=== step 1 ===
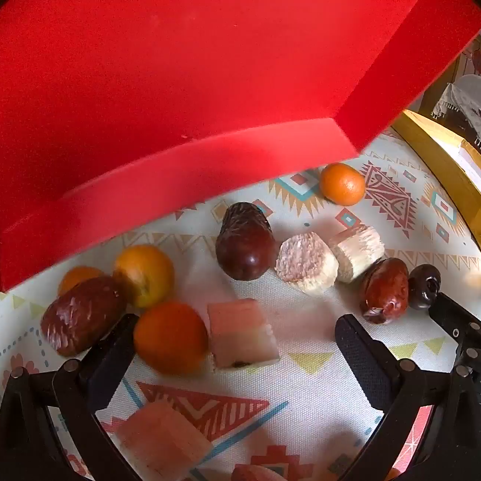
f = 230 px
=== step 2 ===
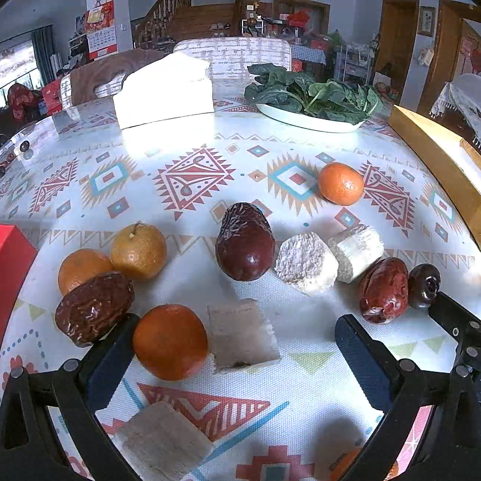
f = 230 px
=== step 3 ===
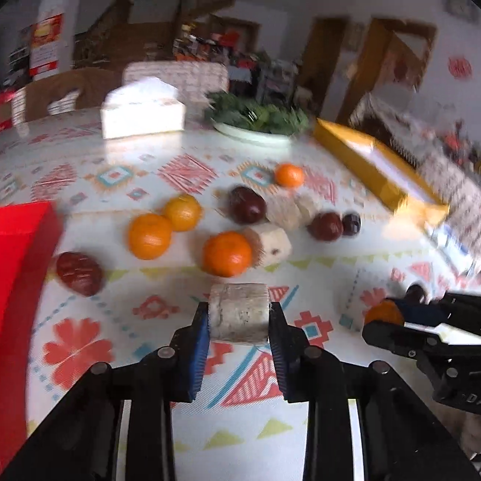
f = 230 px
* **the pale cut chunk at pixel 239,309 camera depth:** 11 cm
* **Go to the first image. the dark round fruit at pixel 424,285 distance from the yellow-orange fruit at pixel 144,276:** 15 cm
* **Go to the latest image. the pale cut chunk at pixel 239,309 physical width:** 3 cm
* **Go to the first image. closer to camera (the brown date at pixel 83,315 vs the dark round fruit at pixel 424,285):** The brown date
